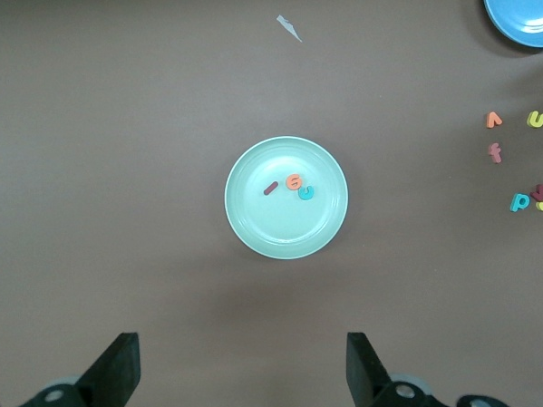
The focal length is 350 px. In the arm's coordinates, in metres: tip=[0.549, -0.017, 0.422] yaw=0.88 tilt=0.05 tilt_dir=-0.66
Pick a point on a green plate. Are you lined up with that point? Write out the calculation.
Green plate: pixel (280, 225)
Where the gripper would land: (260, 209)
Offset right in the picture ≈ 0.034 m
Offset up in the picture ≈ -0.027 m
Picture right, in the arm's axes = (cos(yaw), sin(yaw)) = (cos(0.88), sin(0.88)) = (0.637, 0.771)
Picture up, in the arm's axes = (-sin(yaw), cos(yaw)) = (-0.771, 0.637)
Move = offset right · picture right + offset up · picture up = 0.034 · (0.637, 0.771) + (-0.027) · (-0.771, 0.637) = (0.042, 0.009) m
New position = tip + move = (0.549, -0.017) + (0.042, 0.009) = (0.591, -0.008) m
Length of the move = √(0.042² + 0.009²) = 0.043 m
Lined up (within 0.02 m)? 0.043 ≥ 0.02, so no
